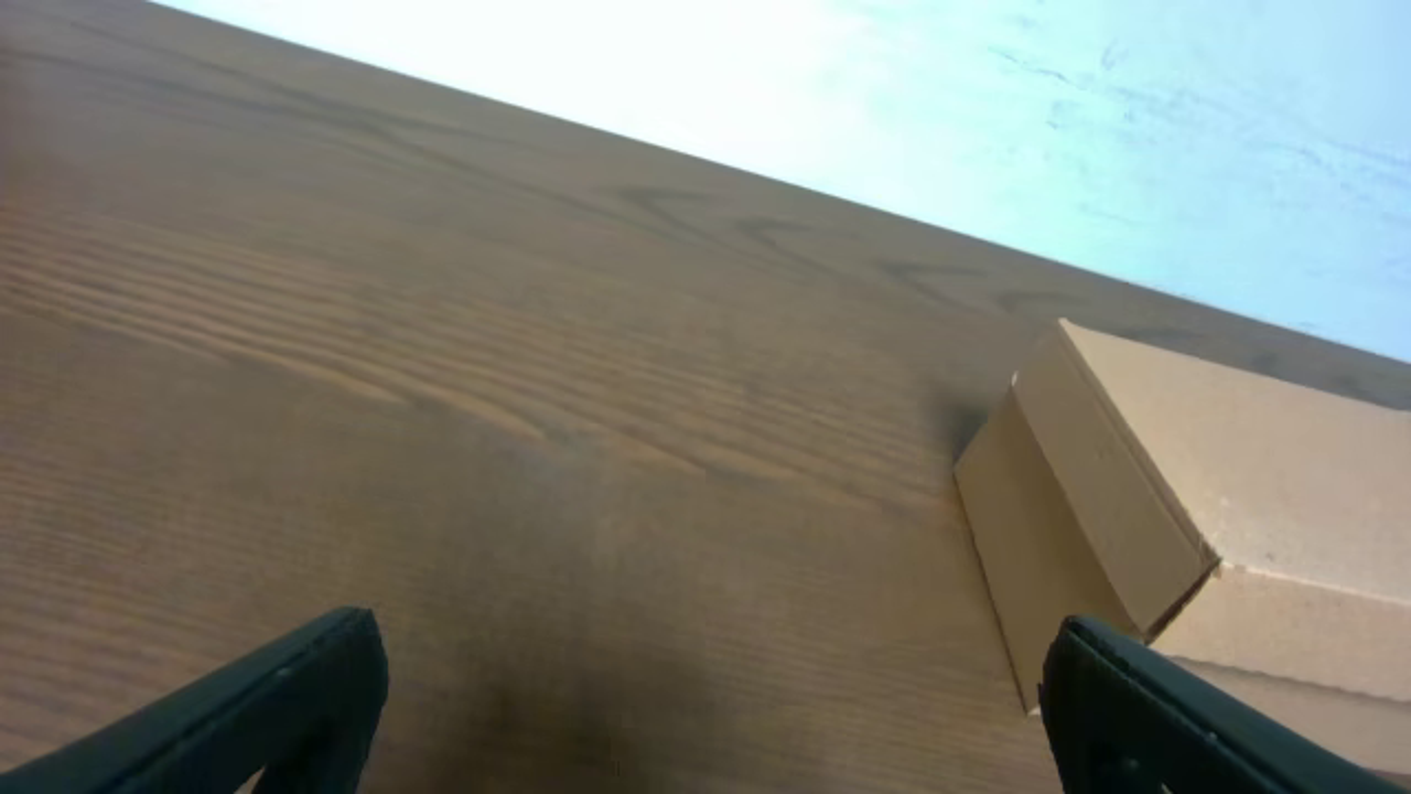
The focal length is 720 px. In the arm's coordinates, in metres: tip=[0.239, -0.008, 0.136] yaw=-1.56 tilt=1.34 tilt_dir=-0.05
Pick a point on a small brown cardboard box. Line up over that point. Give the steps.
Small brown cardboard box: at (1187, 488)
Going straight down, the gripper lands: below the picture
Offset right in the picture ≈ 0.174 m
Offset up in the picture ≈ 0.110 m
Picture right, in the arm's axes = (cos(yaw), sin(yaw)) = (cos(-1.56), sin(-1.56)) = (0.011, -1.000)
Picture up, in the arm's axes = (-sin(yaw), cos(yaw)) = (1.000, 0.011)
Move = offset right × picture right + offset up × picture up = 0.174 × (0.011, -1.000) + 0.110 × (1.000, 0.011) = (0.112, -0.173) m
Target = tip + move = (0.239, -0.008) + (0.112, -0.173) = (0.351, -0.181) m
Distance to move = √(0.112² + (-0.173)²) = 0.206 m
Lined up already (within 0.02 m)? 0.206 ≥ 0.02, so no
